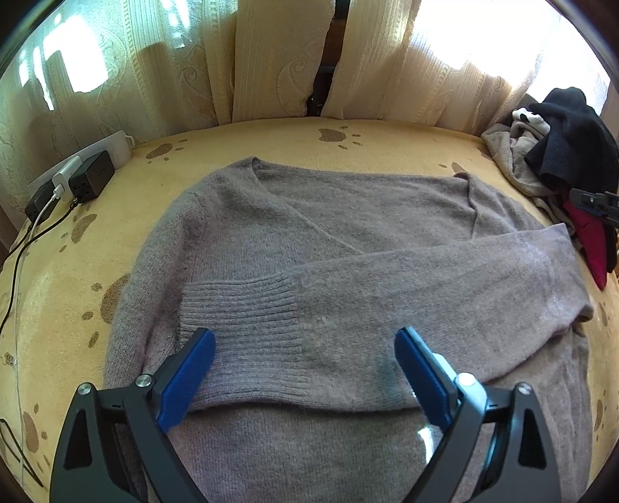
[request] distance the surface at (495, 334) and the surface at (226, 280)
Measure in centimeters. Reply in plain English.
[reply] My estimate is 18.3 centimeters.
[request] distance the surface at (300, 238) and the surface at (503, 254)
Measure in centimeters. Reply in plain English.
[reply] My estimate is 18.3 centimeters.
[request] distance the surface at (315, 125) and the surface at (136, 148)
Measure in centimeters. Reply in plain English.
[reply] My estimate is 27.6 centimeters.
[request] If I'm looking through this camera, how far away is the surface at (315, 125) in centimeters? Reply in plain English.
[reply] It's about 29.9 centimeters away.
[request] the depth at the surface at (503, 254) in centimeters? Reply in plain English.
[reply] The surface at (503, 254) sits about 16.4 centimeters away.
[request] Estimate the distance between the camera and the surface at (191, 382). Measure in centimeters. Reply in plain English.
[reply] The depth is 7.7 centimeters.
